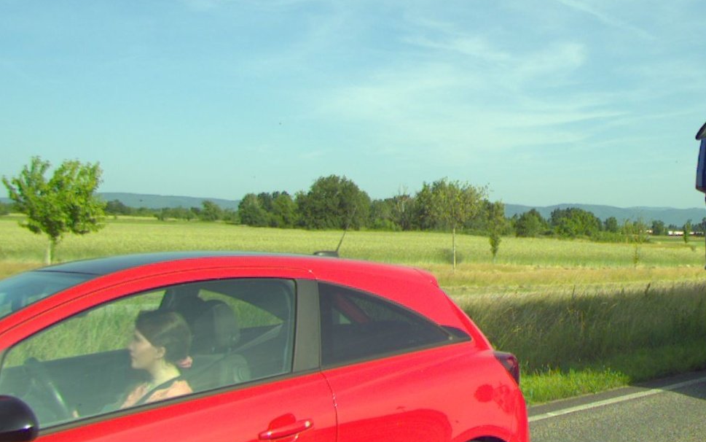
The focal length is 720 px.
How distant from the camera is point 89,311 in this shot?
2.46m

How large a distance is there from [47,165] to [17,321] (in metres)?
26.9

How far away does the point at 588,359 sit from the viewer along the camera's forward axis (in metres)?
10.8

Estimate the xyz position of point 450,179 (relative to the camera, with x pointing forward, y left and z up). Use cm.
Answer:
(3179, -438, 176)

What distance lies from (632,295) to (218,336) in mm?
16426

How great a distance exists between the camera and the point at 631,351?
11.0 metres

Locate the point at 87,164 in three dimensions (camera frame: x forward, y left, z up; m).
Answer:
(26.92, 9.16, 1.87)

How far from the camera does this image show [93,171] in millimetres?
26702

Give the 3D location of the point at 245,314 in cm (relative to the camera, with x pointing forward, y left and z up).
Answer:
(291, 41, -36)

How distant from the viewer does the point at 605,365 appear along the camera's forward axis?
30.0 ft

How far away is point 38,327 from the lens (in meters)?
2.33

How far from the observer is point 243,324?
116 inches

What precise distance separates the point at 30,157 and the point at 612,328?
21.1 m

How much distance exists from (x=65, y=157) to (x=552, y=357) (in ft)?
69.1

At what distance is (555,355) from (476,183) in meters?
21.7

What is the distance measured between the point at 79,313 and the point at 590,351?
10251mm

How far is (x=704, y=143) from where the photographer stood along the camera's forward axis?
7.78 meters

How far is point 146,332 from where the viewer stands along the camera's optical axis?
2.85 meters
